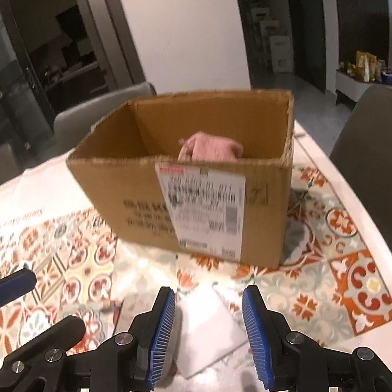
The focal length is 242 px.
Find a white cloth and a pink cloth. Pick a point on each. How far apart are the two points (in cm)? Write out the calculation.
White cloth: pixel (212, 331), depth ≈ 23.2 cm
Pink cloth: pixel (210, 147), depth ≈ 25.1 cm
Difference in the image plane ≈ 19.2 cm
Depth difference = 25.1 − 23.2 = 1.9 cm
Total distance = √(difference in the image plane² + depth difference²) = √(19.2² + 1.9²) = 19.3 cm
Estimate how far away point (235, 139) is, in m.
0.30
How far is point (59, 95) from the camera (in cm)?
255.0
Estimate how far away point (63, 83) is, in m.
2.45
